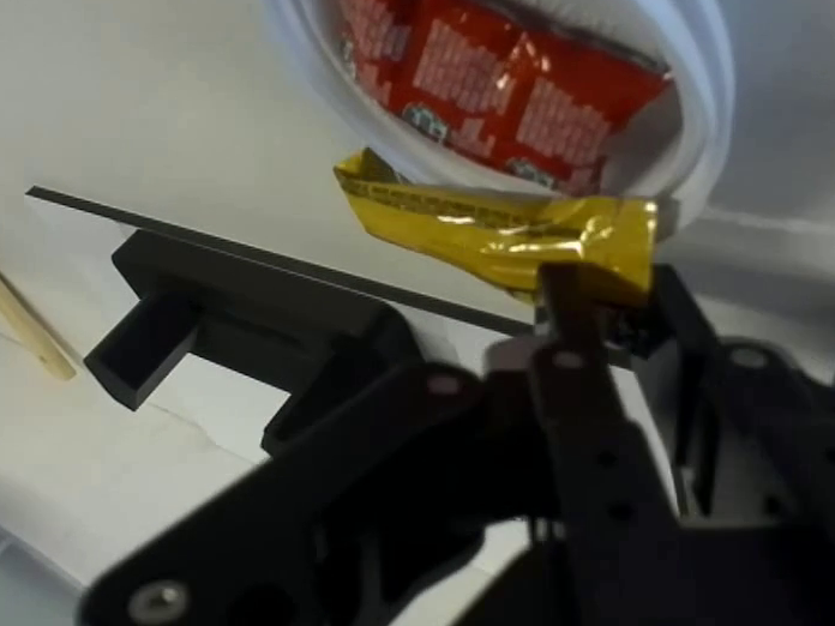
object width the red sachet @ [464, 62] (inches):
0.9
the yellow sachet @ [488, 232] z distance from camera (inches):
6.6
more distant of the red sachet @ [464, 62] / the plate:
red sachet
